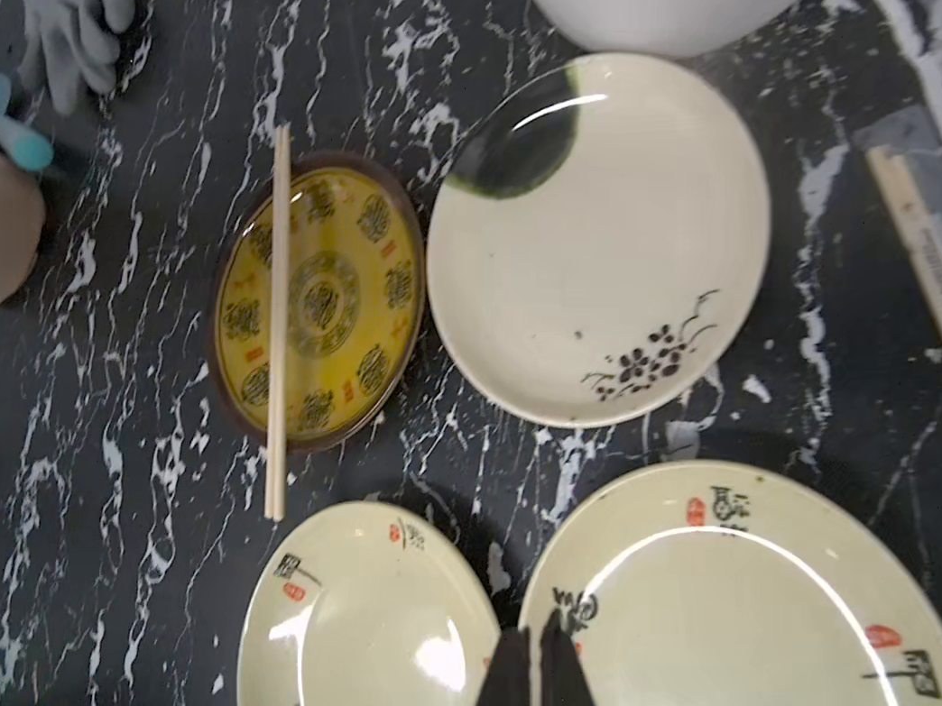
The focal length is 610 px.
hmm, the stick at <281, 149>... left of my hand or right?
left
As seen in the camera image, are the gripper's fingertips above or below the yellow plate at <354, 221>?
below
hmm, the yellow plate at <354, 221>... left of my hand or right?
left
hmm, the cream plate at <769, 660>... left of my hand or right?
right
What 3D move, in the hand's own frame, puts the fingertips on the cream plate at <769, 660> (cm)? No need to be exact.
right 8 cm; down 11 cm; forward 8 cm
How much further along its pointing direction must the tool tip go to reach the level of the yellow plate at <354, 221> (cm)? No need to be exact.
roughly 25 cm
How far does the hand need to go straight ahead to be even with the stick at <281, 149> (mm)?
roughly 275 mm
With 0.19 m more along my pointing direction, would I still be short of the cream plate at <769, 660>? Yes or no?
no
